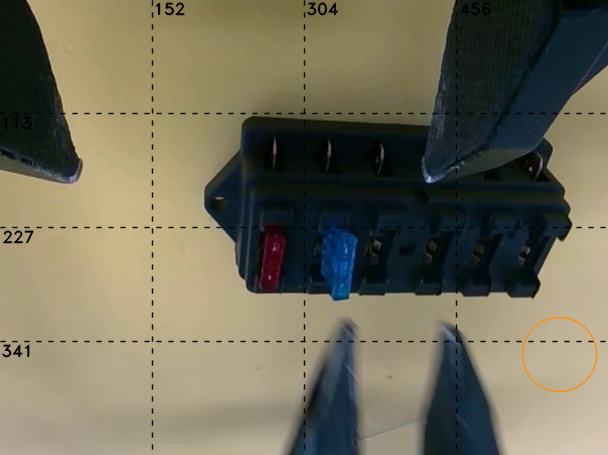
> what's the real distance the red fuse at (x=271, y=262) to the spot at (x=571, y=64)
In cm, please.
8.9 centimetres
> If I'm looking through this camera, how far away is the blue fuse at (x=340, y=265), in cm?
13.0 centimetres
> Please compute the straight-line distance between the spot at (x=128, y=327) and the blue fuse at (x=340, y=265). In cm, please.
9.5 centimetres
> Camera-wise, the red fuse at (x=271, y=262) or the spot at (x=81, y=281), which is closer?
The red fuse at (x=271, y=262)
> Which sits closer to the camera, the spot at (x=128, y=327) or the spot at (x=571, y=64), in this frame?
The spot at (x=571, y=64)
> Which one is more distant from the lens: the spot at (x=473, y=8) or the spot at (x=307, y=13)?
The spot at (x=307, y=13)
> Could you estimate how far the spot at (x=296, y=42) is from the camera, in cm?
13.0 centimetres
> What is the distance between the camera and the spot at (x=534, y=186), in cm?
14.2 centimetres
